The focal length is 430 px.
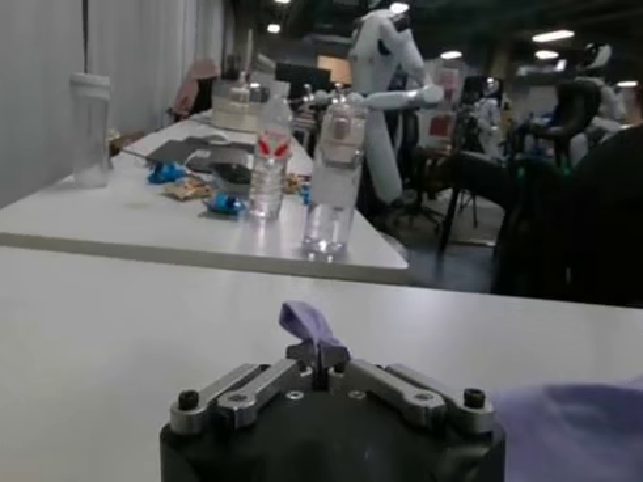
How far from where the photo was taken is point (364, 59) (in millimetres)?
2086

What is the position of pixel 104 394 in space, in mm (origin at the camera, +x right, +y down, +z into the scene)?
(-149, 105, 282)

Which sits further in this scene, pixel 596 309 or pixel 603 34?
pixel 603 34

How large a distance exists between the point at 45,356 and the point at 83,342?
30 millimetres

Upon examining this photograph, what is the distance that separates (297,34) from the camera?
5.80 metres

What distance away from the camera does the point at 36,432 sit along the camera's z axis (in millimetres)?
243

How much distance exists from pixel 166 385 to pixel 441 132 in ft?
18.47

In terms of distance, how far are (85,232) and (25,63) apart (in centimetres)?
188.7

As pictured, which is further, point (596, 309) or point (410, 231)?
point (410, 231)

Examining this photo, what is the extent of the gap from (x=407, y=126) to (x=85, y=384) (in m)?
3.91

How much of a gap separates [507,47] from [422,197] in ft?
10.63

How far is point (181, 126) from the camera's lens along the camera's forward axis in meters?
1.93

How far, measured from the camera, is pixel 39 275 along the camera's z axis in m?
0.42

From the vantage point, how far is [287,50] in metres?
5.85

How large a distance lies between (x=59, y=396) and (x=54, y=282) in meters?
0.18

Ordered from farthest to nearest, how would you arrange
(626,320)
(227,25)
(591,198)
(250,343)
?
(227,25)
(591,198)
(626,320)
(250,343)

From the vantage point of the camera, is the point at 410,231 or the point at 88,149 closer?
the point at 88,149

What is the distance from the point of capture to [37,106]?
204.4cm

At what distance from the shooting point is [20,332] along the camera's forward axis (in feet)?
1.07

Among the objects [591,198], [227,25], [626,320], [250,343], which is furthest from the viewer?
[227,25]

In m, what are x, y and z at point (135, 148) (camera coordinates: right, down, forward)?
(-0.544, -0.269, 1.227)

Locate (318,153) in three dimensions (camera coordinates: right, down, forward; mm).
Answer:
(-5, -120, 602)

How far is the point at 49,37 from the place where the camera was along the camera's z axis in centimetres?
208.7
